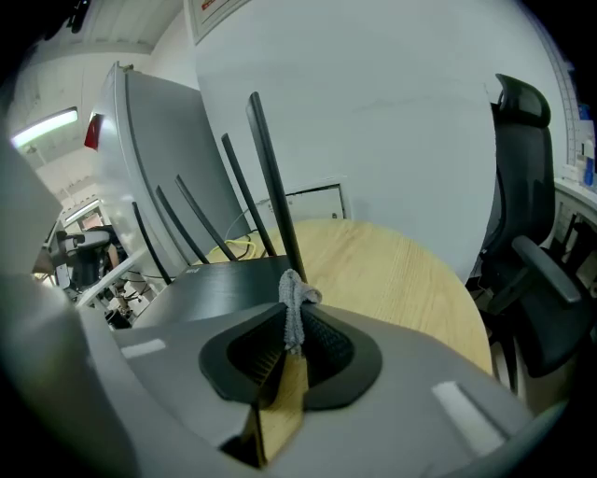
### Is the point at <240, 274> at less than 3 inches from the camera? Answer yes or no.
No.

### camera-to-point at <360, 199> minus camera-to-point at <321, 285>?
7.3 inches.

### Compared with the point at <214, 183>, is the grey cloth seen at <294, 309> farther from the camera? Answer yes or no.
No.

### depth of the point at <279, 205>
4.3 inches.

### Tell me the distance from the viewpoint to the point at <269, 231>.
16.2 inches.

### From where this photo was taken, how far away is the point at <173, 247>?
14.0 inches.

